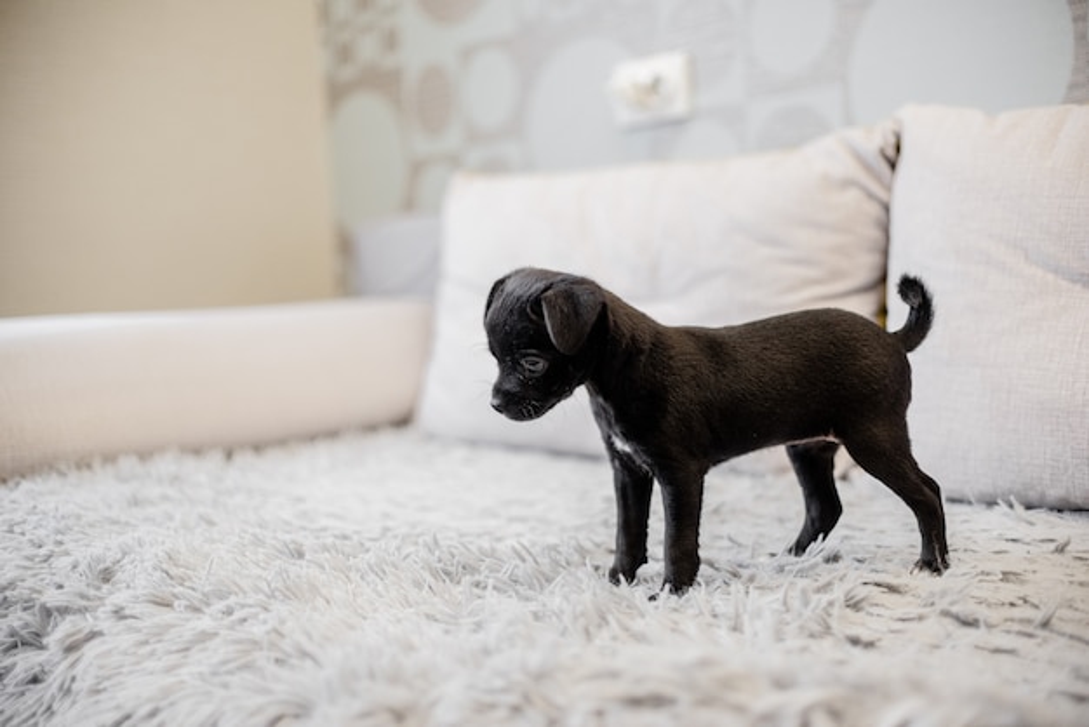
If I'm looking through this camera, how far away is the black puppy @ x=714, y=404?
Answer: Looks like 76.0 cm.
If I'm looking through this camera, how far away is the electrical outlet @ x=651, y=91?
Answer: Looks like 131.4 cm.
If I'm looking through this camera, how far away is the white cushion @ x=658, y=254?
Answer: Looks like 111.5 cm.
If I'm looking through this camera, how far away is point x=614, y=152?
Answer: Looks like 140.1 cm.
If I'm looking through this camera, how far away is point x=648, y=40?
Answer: Looks like 133.4 cm.
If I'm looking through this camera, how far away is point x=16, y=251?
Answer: Looks like 131.2 cm.
